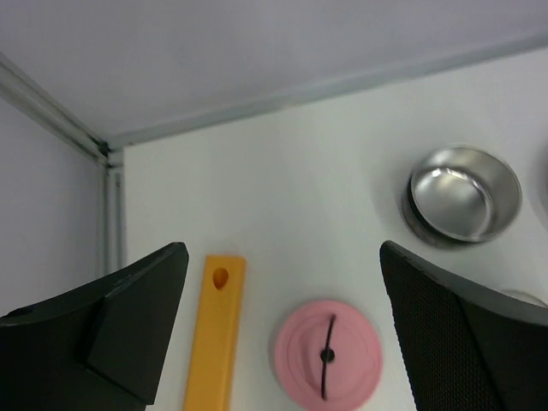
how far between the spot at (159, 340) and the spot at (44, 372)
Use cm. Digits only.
5.8
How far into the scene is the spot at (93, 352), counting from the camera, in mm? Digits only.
79
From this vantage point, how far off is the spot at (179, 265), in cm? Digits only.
14.0
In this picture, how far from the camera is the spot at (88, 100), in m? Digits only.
0.462
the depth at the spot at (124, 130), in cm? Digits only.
53.9
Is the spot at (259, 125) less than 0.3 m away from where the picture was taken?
no
